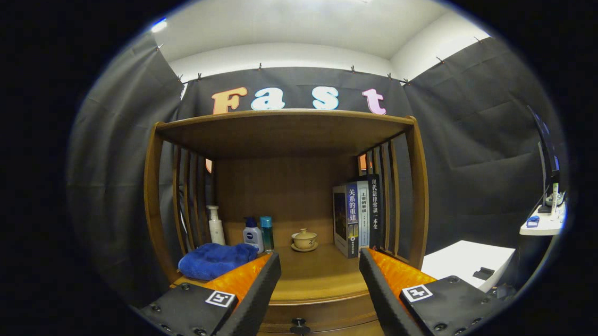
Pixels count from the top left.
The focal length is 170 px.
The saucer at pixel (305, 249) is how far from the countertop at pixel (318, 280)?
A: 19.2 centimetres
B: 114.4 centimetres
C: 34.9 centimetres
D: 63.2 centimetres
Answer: A
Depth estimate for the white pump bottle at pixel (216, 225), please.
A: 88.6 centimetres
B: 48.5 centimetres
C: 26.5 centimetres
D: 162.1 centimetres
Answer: B
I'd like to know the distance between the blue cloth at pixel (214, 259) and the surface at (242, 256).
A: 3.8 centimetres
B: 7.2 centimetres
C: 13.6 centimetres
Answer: B
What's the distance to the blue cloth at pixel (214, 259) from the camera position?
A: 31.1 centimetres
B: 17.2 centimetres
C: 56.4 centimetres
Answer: A
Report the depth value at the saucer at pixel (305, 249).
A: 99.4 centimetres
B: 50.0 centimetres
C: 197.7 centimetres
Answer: B
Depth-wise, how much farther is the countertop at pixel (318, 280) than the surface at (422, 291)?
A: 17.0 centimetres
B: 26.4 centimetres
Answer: B
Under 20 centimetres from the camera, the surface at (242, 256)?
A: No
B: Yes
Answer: A
